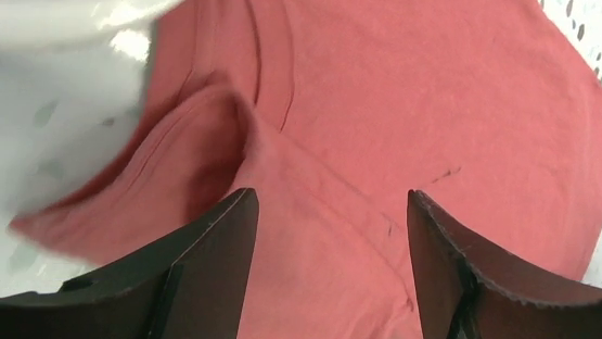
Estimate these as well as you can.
The distance from the gripper fingertips to the red cloth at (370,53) is what? I need it in cm.
=> 16.1 cm from the fingertips.
